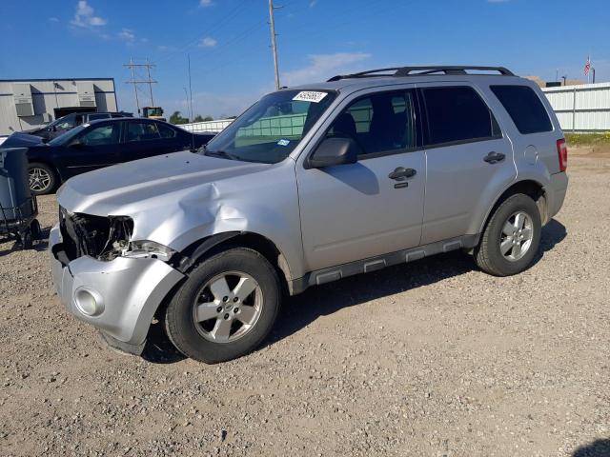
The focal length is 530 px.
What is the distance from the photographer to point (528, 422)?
2971mm

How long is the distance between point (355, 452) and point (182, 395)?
1200 millimetres

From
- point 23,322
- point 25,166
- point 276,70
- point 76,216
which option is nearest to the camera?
point 76,216

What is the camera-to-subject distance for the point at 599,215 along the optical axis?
7594 mm

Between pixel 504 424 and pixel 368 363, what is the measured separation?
100cm

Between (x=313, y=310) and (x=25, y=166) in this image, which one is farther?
(x=25, y=166)

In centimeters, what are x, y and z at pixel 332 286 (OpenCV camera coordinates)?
(26, 56, 512)

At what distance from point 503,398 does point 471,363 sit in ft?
1.43

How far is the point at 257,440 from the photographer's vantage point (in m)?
2.91

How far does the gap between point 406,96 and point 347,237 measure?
4.51 ft

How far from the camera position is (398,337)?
13.2ft

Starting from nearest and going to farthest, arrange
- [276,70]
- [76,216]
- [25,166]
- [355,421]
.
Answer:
[355,421], [76,216], [25,166], [276,70]

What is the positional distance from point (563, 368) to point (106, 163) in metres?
10.2

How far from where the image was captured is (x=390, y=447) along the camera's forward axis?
9.23ft

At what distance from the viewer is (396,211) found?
4309mm

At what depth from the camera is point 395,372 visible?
354 cm

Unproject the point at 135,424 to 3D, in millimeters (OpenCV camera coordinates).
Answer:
(-991, 1148, 3086)

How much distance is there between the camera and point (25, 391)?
136 inches

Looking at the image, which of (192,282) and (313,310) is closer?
(192,282)

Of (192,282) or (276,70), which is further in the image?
(276,70)

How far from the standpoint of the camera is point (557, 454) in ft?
8.87

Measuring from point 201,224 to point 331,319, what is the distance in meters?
1.52

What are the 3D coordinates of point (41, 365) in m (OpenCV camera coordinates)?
(-1.90, 0.98, 3.79)
